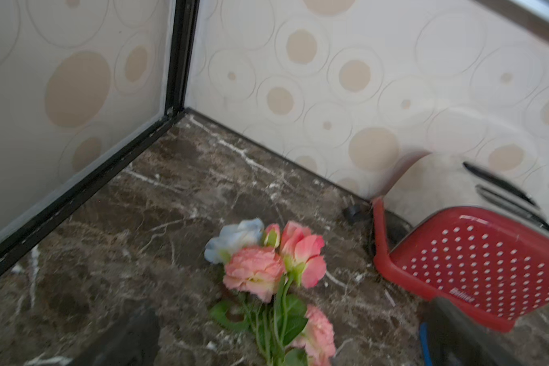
Keeping the gripper fixed, to line up with it the flowers would have to be pushed in this view to the right.
For it to be horizontally centred in the picture, the red polka-dot toaster would have to travel to the left.
